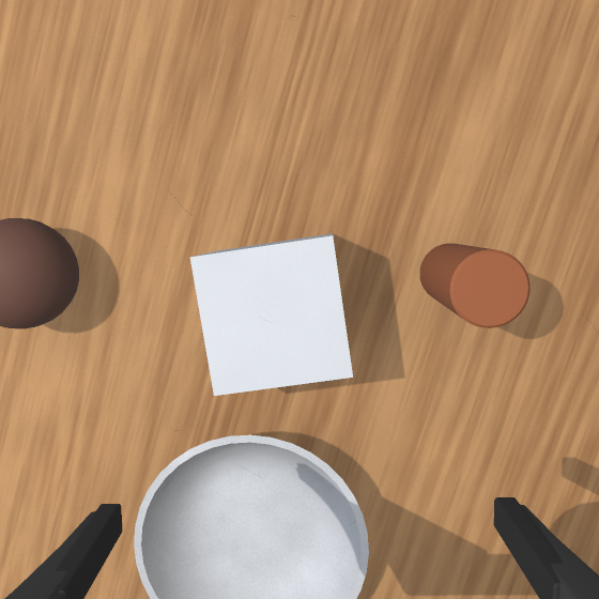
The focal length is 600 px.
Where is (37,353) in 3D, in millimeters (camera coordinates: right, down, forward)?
(-113, 23, 257)

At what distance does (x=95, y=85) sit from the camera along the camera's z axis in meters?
0.24

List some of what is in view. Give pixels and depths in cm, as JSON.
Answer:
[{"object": "ball", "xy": [34, 273], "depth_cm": 21.3}, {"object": "bowl", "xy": [250, 525], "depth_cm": 25.7}, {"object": "cube", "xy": [272, 315], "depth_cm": 20.0}, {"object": "cylinder", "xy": [476, 283], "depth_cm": 18.1}]

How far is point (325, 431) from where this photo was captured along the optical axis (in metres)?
0.26

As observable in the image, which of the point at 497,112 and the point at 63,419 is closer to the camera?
the point at 497,112

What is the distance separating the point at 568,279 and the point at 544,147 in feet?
0.18

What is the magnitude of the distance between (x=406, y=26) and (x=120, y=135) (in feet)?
0.40

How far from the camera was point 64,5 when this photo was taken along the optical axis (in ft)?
0.78

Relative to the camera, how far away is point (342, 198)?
0.24 meters

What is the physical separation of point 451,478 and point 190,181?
16.7 cm

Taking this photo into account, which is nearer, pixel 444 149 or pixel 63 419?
pixel 444 149

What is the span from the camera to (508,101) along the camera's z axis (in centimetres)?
23.4

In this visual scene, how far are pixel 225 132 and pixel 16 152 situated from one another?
0.286 ft

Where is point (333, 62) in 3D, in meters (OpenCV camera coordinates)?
(0.013, -0.094, 0.236)

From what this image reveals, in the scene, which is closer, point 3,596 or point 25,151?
point 25,151

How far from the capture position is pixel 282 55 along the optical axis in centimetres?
23.6

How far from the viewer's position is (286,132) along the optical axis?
0.24 meters

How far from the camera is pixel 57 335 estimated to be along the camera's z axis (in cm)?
25.5
